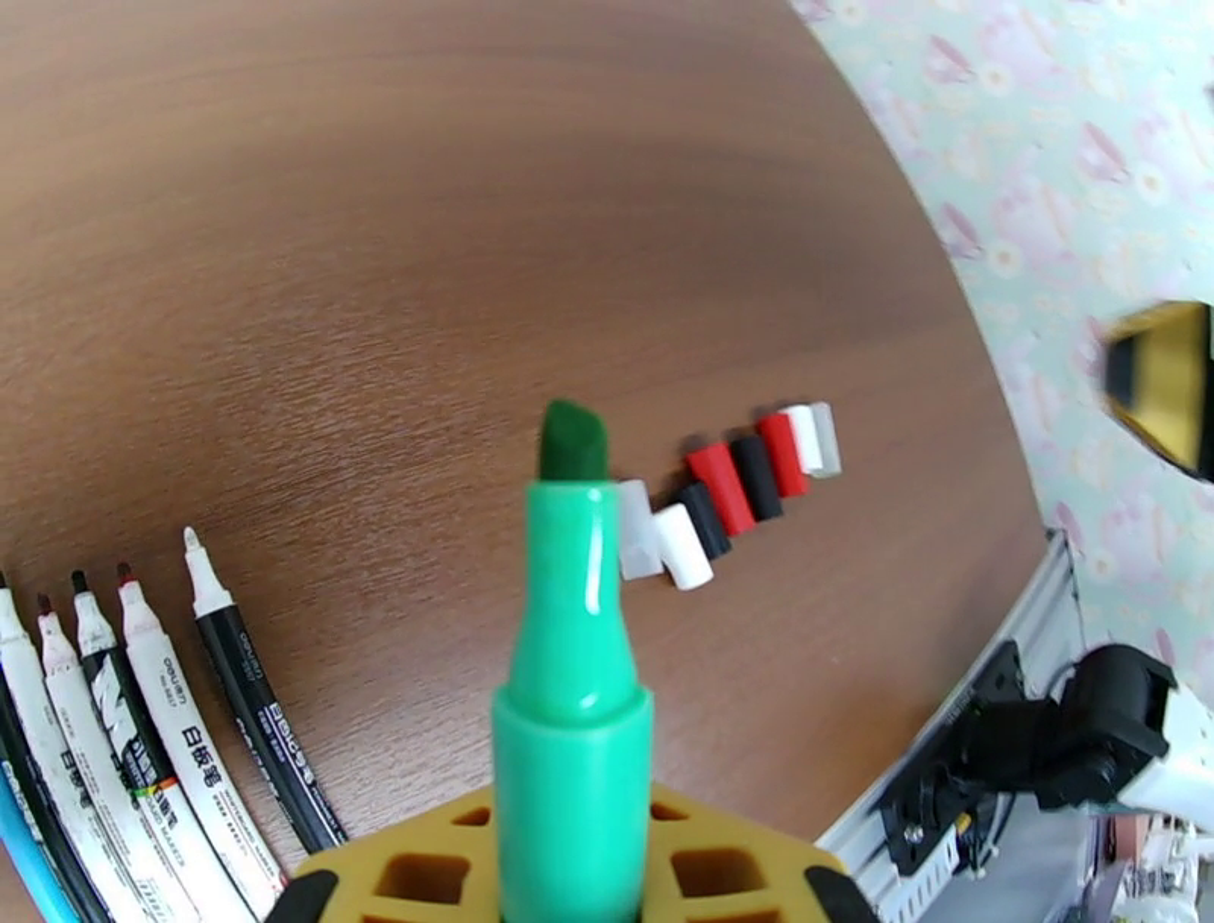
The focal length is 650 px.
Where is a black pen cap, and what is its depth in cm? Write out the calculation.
Position in the image: (748, 450)
Opposite edges: (743, 435), (770, 517)
Size in pixels = √((770 - 743)² + (517 - 435)²) = 86 px
Real size ≈ 3.8 cm
Distance = focal length · real size / size in pixels = 650 · 3.8 / 86 = 28.7 cm
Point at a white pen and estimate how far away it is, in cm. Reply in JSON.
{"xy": [120, 703], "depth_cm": 13.8}
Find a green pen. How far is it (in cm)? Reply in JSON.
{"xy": [571, 709], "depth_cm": 4.9}
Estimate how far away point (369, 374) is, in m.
0.213
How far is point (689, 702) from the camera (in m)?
0.242
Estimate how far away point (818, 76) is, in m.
0.460
